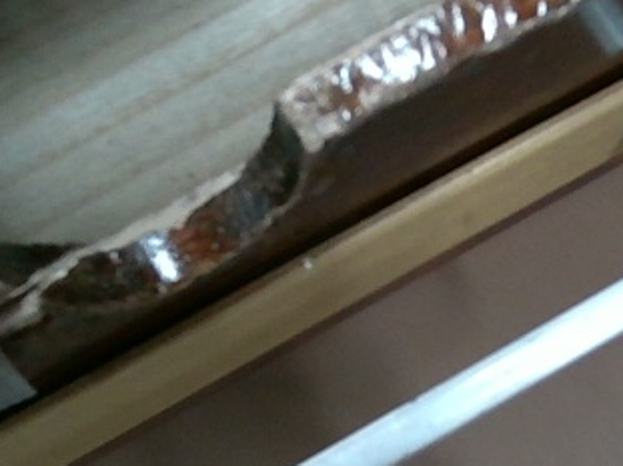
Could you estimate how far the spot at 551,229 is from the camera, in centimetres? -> 28.3
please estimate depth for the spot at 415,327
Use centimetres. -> 28.0
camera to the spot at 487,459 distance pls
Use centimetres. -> 25.7
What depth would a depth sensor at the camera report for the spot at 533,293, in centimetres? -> 27.5
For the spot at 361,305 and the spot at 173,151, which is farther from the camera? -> spot at 173,151
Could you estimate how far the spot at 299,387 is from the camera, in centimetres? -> 28.0
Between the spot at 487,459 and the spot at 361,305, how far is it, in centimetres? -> 12.3
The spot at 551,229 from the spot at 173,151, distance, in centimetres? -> 15.1
